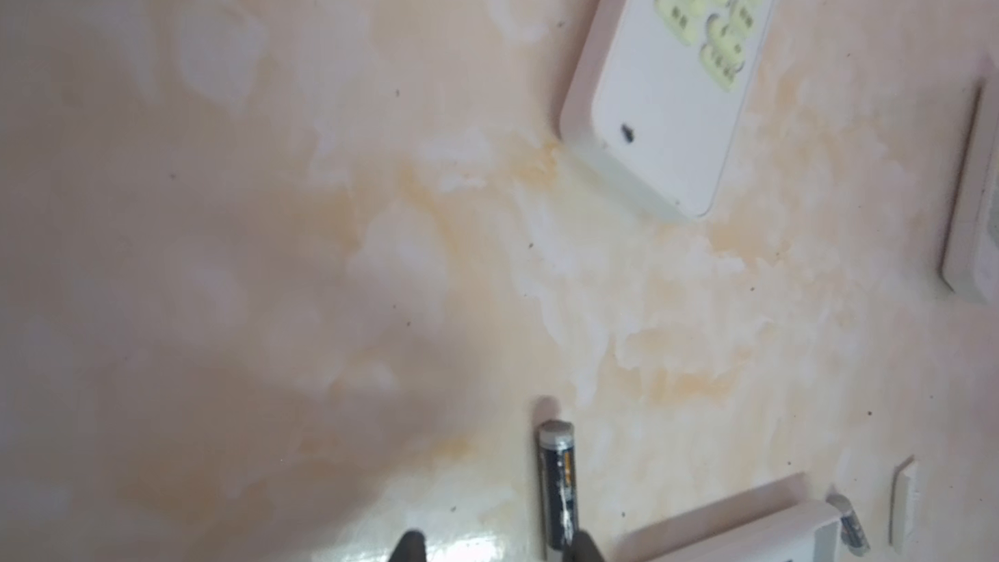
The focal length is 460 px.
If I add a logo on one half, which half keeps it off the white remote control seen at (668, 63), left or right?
left
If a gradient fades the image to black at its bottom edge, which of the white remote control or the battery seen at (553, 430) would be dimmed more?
the battery
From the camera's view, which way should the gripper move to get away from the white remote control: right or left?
left
